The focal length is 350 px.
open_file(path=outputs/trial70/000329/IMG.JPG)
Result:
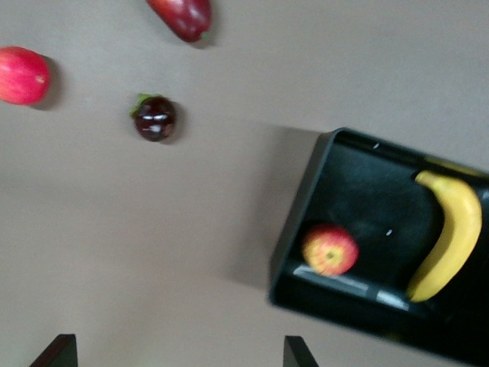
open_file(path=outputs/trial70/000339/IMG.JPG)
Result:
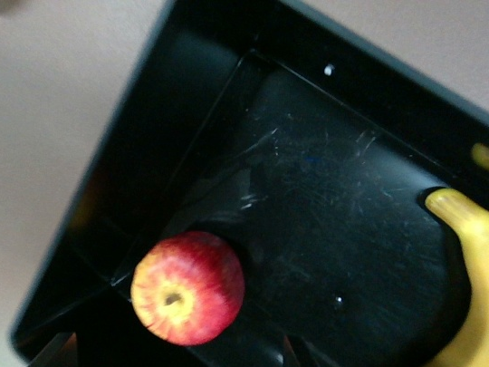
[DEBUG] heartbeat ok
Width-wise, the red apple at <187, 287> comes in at 7.5 cm.
